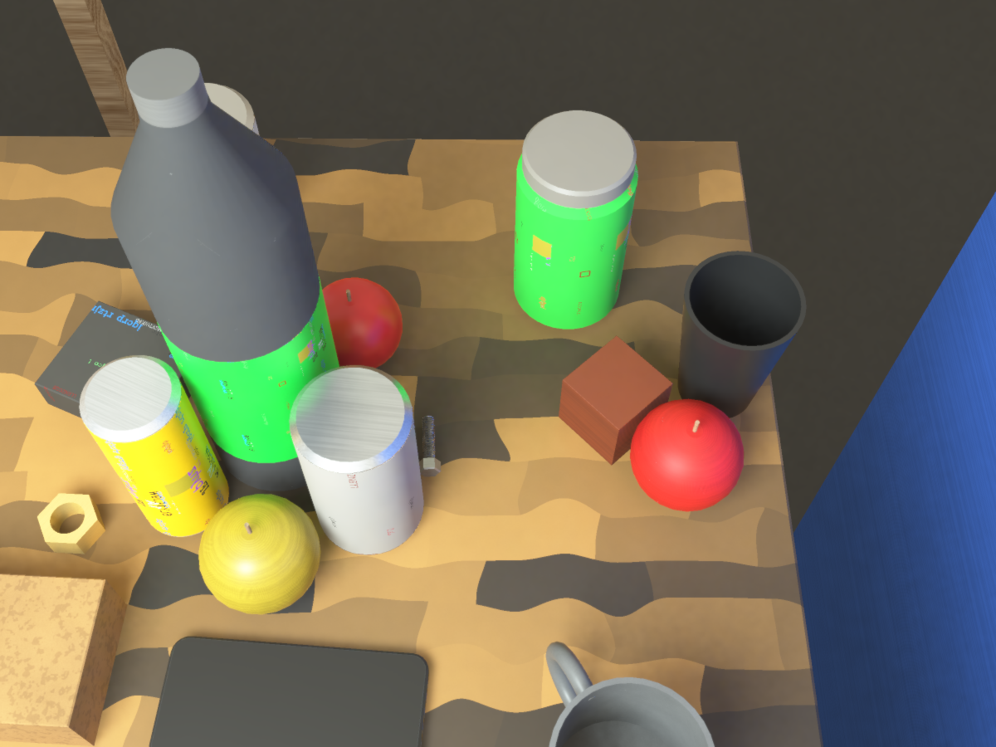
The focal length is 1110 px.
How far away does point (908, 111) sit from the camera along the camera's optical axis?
2.11m

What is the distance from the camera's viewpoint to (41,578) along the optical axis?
623 mm

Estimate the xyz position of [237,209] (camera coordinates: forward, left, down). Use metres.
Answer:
(0.495, 0.116, -0.073)

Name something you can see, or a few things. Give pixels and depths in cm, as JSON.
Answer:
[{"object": "bolt", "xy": [428, 449], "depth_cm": 70.7}, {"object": "mug", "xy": [619, 710], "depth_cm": 60.5}]

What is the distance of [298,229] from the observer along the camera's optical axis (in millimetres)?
532

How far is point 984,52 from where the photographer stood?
86.21 inches

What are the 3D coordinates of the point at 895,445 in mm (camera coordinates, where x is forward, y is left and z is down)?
(1149, -413, 74)

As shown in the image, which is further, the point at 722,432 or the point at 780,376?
the point at 780,376

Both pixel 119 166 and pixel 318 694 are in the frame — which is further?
pixel 119 166

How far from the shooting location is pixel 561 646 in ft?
1.92

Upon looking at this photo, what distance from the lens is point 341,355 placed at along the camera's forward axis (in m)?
0.71

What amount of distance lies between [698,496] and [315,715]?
0.25m

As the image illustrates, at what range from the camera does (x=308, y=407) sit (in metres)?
0.59

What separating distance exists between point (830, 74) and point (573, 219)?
168.8cm

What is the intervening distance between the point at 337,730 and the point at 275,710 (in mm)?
38

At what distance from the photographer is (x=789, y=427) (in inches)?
69.02

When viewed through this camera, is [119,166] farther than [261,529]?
Yes

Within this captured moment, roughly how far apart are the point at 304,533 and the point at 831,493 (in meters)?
0.91
